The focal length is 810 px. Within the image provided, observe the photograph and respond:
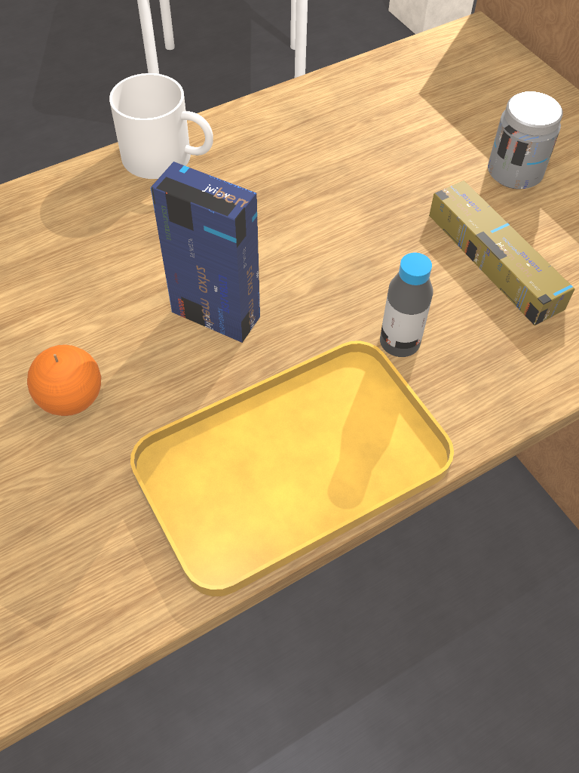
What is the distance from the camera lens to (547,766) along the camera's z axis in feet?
4.464

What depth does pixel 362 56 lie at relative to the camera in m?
1.150

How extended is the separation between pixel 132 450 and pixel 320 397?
195 millimetres

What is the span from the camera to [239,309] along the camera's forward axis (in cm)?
81.9

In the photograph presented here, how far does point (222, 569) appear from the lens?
723mm

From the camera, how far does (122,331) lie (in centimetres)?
87.3

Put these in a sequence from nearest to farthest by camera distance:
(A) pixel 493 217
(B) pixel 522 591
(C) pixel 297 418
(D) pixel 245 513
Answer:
(D) pixel 245 513 < (C) pixel 297 418 < (A) pixel 493 217 < (B) pixel 522 591

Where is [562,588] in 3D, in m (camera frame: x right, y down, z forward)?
(0.516, 0.382, 1.532)

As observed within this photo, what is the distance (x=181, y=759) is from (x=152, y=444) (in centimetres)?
80.4

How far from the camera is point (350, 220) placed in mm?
970

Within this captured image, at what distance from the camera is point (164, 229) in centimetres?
77.6

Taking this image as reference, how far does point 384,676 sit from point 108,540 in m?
0.860

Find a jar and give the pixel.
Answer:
[525,140]

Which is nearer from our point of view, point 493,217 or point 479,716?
point 493,217

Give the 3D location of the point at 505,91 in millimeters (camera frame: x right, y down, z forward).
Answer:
(296, -404, 1110)

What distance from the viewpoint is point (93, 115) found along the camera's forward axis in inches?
89.65

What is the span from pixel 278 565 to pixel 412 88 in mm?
711

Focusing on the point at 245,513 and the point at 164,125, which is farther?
the point at 164,125
